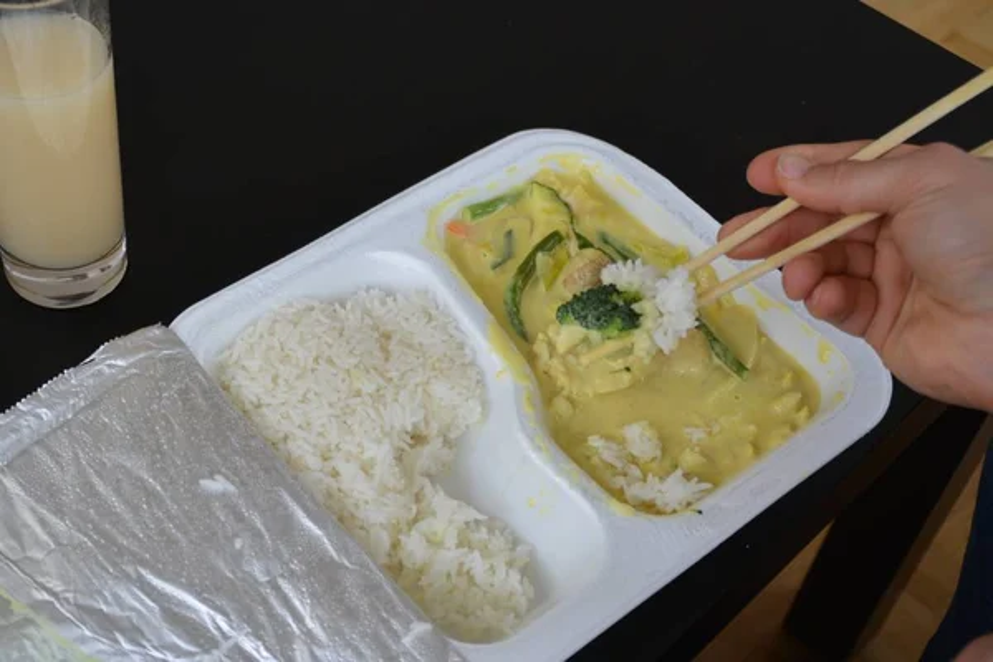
**How far is point x=388, y=358 from me, looking through this camera (centimetres)? Format: JSON**
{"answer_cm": 62.4}

**Q: distance between point x=105, y=240 and the green vegetable piece at pixel x=527, y=278 (centimetres)? Format: JSON**
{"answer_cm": 15.9}

**Tell me the distance from the viewpoint to the green vegetable piece at pixel x=527, y=278. Measure in centimetres. Format: JSON**
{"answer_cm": 66.6}

